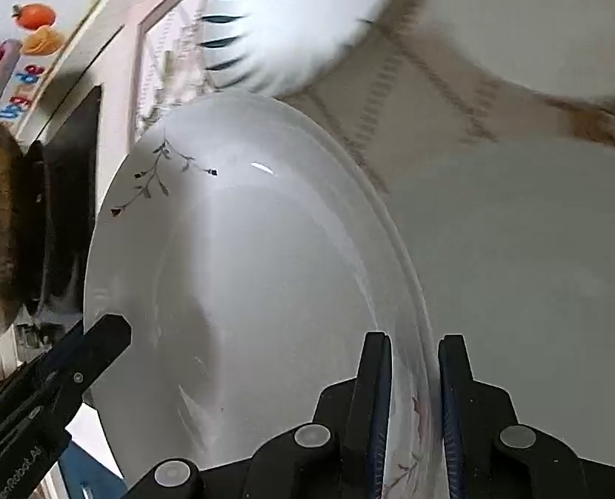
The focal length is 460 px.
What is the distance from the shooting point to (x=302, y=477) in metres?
0.072

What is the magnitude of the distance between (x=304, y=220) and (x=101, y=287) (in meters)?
0.119

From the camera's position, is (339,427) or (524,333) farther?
(524,333)

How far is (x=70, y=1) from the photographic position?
0.426 m

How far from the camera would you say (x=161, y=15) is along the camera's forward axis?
0.405 m

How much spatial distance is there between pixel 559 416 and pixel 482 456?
0.118 m

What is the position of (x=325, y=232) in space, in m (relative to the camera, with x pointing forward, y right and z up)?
(0.147, 0.006, 0.006)

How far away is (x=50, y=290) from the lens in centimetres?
51.4

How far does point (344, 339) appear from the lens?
5.78 inches

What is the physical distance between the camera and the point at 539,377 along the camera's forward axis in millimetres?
166

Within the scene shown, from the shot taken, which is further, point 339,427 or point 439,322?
point 439,322

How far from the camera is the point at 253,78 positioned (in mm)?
292

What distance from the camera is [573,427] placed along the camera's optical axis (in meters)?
0.155

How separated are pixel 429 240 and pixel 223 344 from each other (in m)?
0.100

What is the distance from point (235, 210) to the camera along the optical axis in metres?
0.176

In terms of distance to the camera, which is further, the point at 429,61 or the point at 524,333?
the point at 429,61

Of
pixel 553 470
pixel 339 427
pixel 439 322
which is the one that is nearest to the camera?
pixel 553 470

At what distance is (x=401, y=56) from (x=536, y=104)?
7.6 cm

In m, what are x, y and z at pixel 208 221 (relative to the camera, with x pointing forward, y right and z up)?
(0.187, -0.041, 0.011)

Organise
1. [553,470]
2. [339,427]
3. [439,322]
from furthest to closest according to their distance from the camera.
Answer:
[439,322] > [339,427] > [553,470]

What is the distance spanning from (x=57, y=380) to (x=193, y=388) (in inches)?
2.82

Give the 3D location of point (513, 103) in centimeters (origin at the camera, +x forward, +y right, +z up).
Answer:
(17.4, 8.5, 6.3)

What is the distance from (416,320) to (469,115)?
0.389ft
